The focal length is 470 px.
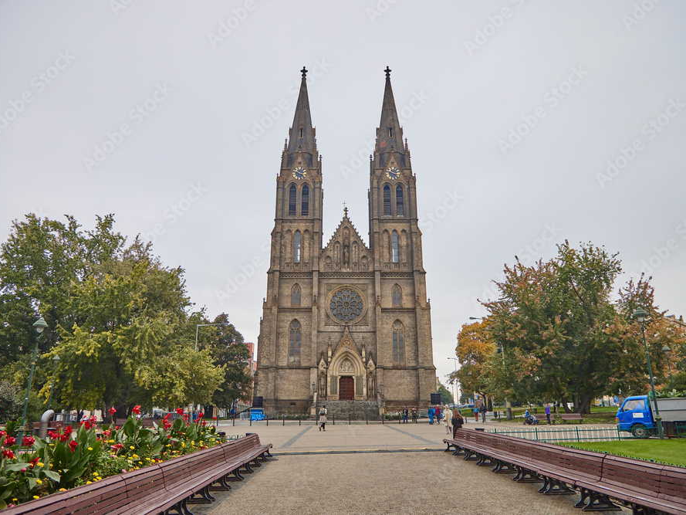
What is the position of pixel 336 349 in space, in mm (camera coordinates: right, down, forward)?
(-601, 8690, 44969)

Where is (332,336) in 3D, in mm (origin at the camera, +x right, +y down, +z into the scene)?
(-996, 7676, 46334)

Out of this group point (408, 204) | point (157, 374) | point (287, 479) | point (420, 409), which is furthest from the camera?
point (408, 204)

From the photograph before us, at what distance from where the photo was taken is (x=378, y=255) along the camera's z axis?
159 ft

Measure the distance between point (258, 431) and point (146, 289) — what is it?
10481 mm

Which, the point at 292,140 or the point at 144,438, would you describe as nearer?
the point at 144,438

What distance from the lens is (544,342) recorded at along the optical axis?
101 feet

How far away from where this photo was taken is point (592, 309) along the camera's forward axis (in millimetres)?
31854

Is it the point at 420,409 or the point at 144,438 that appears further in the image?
the point at 420,409

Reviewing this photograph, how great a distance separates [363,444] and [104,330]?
15030 millimetres

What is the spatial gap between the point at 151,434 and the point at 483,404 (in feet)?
158

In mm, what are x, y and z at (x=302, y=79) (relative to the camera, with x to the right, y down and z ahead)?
(-5074, -22360, 59700)

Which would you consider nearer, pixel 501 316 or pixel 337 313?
pixel 501 316

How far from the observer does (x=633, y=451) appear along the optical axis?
1297 centimetres

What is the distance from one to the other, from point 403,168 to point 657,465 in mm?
48269

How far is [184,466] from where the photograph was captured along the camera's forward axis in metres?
7.69

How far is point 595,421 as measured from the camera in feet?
87.7

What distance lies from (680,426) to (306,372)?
1265 inches

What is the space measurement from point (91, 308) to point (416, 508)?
72.8 ft

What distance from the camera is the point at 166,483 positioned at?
6.85 meters

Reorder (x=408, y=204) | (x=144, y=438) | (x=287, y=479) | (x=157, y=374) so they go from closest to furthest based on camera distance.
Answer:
(x=144, y=438)
(x=287, y=479)
(x=157, y=374)
(x=408, y=204)

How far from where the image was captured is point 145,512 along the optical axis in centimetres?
544

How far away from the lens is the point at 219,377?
27373mm
